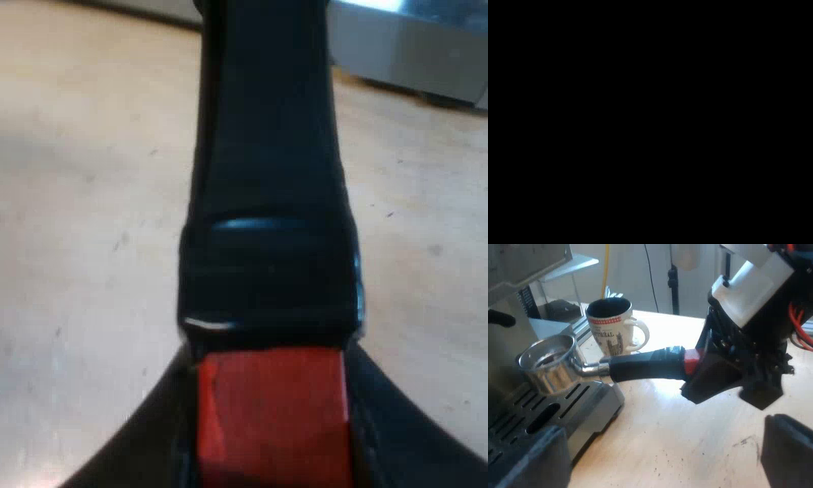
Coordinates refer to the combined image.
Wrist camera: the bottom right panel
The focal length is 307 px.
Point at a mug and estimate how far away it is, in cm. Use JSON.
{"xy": [612, 328], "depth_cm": 50.6}
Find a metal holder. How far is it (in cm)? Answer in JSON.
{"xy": [641, 366], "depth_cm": 29.0}
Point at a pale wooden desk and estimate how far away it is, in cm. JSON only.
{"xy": [681, 437], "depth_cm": 41.8}
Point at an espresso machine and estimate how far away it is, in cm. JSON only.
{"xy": [539, 417], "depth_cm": 39.3}
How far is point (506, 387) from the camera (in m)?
0.44
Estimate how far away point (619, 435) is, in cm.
43.3
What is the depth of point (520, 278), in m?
0.28
